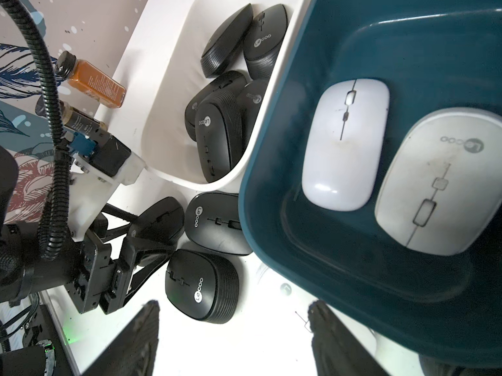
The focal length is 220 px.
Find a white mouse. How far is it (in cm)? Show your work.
Location: (343, 149)
Edge pixels: (332, 210), (356, 79)
Span in pixels = sqrt((356 - 332)**2 + (210 - 79)**2) = 133 px
True span ~ 10.8 cm
Distance = focal length * true span / span in pixels = 220 * 10.8 / 133 = 17.9 cm
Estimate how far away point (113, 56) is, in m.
0.55
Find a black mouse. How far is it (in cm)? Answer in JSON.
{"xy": [211, 215], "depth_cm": 22.7}
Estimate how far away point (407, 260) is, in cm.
15.7
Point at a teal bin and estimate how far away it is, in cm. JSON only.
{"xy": [452, 50], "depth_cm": 17.6}
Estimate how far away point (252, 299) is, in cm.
21.3
